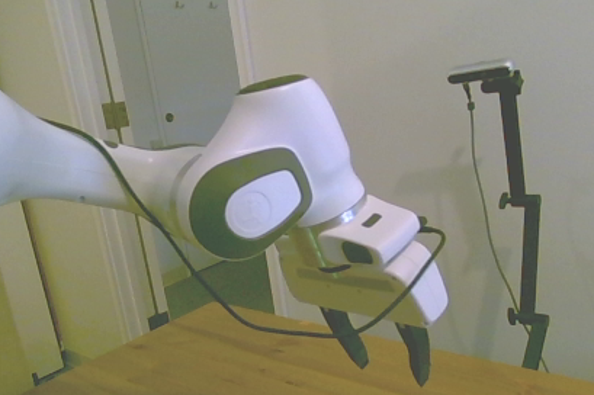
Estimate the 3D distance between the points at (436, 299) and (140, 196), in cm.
29.7
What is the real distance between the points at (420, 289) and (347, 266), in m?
0.078
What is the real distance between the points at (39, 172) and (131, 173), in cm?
8.9
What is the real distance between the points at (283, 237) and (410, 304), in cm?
17.6
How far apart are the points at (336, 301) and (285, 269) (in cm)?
7.3
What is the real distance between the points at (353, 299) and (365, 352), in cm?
11.3
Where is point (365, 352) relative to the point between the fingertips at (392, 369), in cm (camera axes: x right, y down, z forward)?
-2.8, -1.5, 2.7
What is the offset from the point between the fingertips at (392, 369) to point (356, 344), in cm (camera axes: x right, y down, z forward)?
-4.0, -2.5, 1.6
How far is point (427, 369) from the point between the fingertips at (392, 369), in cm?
5.1
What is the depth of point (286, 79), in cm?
49.8
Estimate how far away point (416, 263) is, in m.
0.523
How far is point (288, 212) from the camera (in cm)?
48.9
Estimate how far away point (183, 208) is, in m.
0.482
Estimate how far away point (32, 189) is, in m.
0.476
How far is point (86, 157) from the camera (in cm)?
51.6
